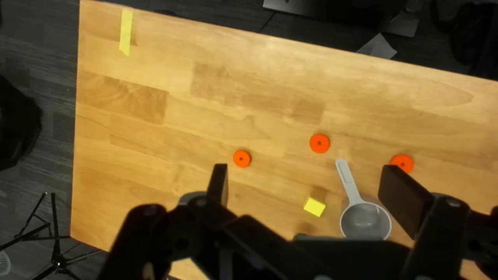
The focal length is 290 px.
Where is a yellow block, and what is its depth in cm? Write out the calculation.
Location: (313, 206)
Opposite edges: (305, 202), (323, 211)
Span in the image = sqrt((323 - 305)^2 + (211 - 202)^2) = 20 px
Actual span: about 3.6 cm
Distance from the camera = focal length * actual span / span in the image = 290 * 3.6 / 20 = 52.2 cm
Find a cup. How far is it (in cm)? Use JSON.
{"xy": [365, 224], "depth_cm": 55.6}
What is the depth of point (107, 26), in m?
0.598
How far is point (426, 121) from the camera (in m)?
0.495
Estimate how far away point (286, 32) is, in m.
1.209
